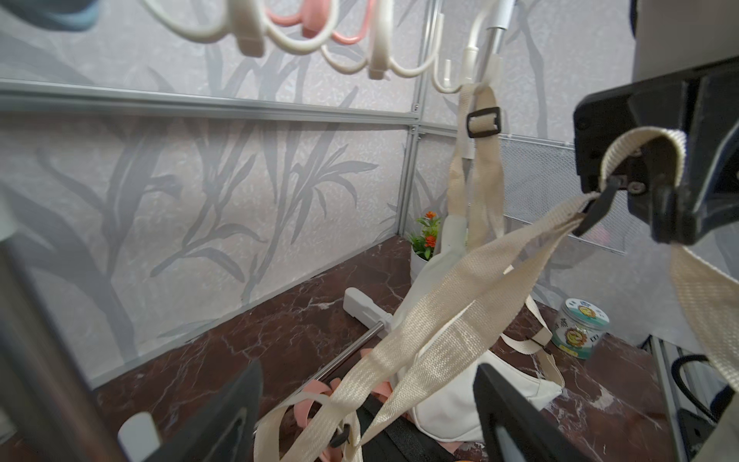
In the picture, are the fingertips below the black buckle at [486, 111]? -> yes
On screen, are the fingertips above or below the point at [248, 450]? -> above
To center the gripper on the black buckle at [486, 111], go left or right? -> right
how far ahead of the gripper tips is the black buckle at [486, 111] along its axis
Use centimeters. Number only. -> 24.4
